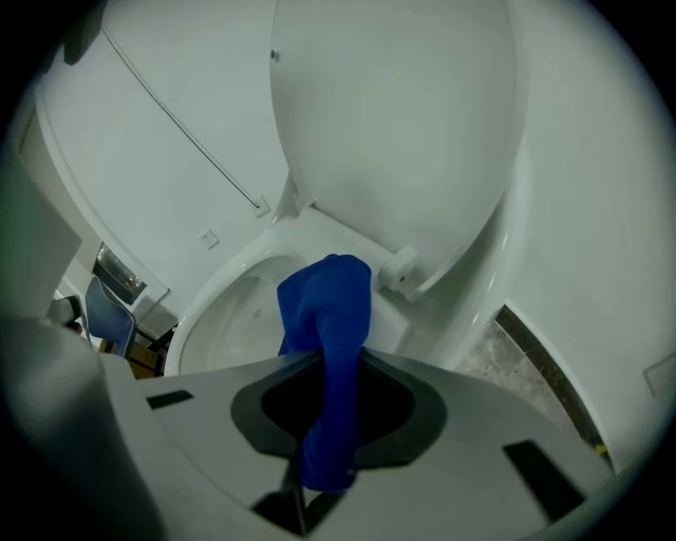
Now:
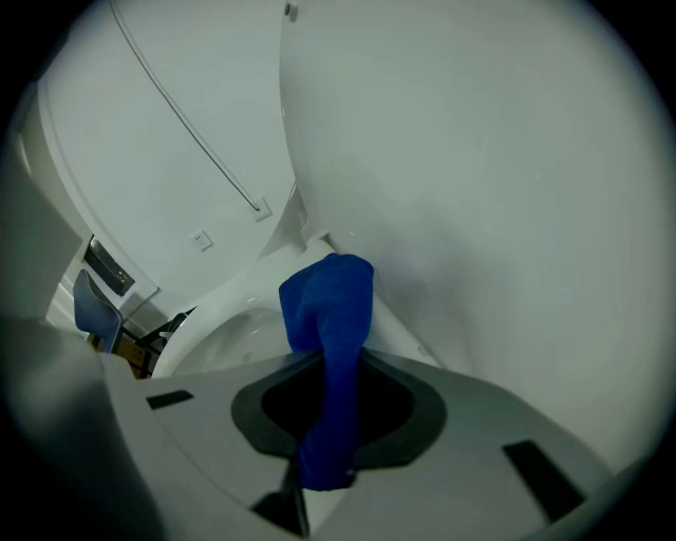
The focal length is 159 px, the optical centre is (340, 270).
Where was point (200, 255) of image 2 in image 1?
[207, 252]
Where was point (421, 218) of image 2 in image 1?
[347, 166]
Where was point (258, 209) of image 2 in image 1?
[258, 207]
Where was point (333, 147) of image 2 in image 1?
[308, 144]
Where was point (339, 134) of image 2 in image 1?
[310, 136]
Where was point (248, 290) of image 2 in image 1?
[259, 248]
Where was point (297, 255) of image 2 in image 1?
[293, 220]
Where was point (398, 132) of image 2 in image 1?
[332, 131]
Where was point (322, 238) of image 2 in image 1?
[310, 205]
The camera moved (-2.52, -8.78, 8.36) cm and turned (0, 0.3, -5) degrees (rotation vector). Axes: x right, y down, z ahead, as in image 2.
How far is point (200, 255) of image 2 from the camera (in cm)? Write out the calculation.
In image 1: (207, 252)
Lens distortion: too large to triangulate
Depth by eye ≈ 67.7 cm
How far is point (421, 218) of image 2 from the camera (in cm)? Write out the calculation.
In image 1: (347, 166)
Lens distortion: too large to triangulate
Depth by eye ≈ 7.5 cm
